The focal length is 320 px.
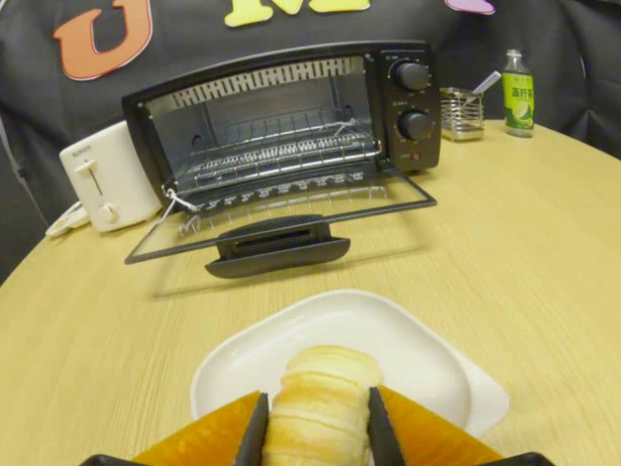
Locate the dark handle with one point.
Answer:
(277, 247)

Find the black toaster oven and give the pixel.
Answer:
(283, 119)

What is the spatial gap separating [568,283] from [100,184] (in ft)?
1.693

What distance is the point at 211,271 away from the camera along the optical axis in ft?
0.797

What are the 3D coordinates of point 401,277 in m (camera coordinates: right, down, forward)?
(0.066, 0.036, 0.223)

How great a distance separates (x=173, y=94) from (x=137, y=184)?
153 millimetres

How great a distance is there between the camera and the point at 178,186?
13.68 inches

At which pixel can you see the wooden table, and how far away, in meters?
(570, 264), 0.190 meters

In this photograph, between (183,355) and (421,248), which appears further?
(421,248)

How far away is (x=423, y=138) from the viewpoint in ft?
1.048

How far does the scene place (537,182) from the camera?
0.317 metres

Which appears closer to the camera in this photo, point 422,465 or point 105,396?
point 422,465

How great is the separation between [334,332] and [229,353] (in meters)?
0.067

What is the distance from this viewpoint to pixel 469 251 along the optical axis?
23.5cm

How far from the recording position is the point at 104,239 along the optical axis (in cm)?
39.6

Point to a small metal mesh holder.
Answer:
[462, 114]

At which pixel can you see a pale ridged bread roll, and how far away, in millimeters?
(318,448), 91 millimeters

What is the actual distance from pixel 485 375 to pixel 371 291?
10.4 centimetres

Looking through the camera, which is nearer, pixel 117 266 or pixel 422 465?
pixel 422 465

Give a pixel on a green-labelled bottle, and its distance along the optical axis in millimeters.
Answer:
[519, 92], 419 millimeters

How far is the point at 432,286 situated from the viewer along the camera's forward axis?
0.207 m

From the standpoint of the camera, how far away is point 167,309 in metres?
0.234

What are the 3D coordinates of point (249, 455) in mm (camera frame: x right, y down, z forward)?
(-22, 84, 80)
